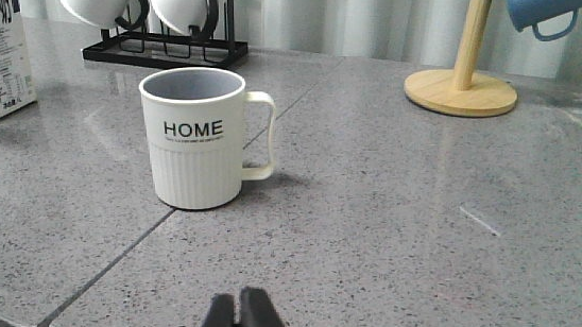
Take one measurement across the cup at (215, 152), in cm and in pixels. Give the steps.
Actual span ~ 11.6 cm
Opposite edges: (202, 66), (223, 203)
Span in the image = sqrt((223 - 202)**2 + (203 - 66)**2) = 139 px
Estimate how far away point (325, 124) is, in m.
0.57
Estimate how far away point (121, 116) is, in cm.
60.5
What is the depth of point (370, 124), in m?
0.57
